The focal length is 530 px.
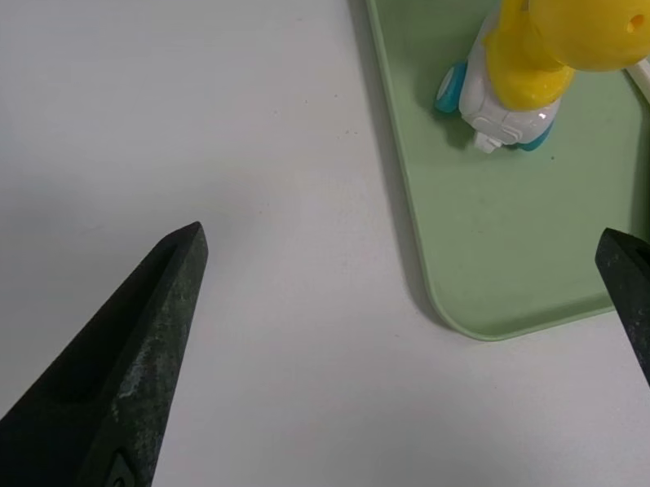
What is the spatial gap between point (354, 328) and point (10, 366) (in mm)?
158

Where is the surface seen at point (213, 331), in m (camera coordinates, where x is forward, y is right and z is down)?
(0.255, -0.053, 0.042)

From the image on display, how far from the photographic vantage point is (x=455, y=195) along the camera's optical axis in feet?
0.89

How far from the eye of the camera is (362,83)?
27.2cm

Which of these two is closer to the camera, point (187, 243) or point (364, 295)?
point (187, 243)

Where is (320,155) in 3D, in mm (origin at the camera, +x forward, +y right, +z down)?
(267, -2, -44)

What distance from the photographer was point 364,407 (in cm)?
26.1

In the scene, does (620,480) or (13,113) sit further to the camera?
(620,480)

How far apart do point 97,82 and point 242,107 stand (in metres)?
0.07

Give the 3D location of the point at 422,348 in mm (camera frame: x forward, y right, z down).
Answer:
(266, 50, 54)

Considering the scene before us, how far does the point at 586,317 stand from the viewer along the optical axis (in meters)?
0.27

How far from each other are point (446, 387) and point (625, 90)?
0.20 meters

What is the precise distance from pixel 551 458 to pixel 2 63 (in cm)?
33.5

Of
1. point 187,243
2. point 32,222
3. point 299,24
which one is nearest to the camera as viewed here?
point 187,243

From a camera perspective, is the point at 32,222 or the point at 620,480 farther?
the point at 620,480

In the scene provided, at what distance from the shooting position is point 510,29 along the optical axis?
22.8 cm

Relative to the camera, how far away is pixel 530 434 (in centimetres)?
27.1

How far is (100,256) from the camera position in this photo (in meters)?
0.25

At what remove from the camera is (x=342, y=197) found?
0.27m

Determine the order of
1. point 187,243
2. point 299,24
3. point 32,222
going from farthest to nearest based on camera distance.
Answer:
1. point 299,24
2. point 32,222
3. point 187,243

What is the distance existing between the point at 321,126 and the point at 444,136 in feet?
0.21

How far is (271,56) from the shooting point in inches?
10.50
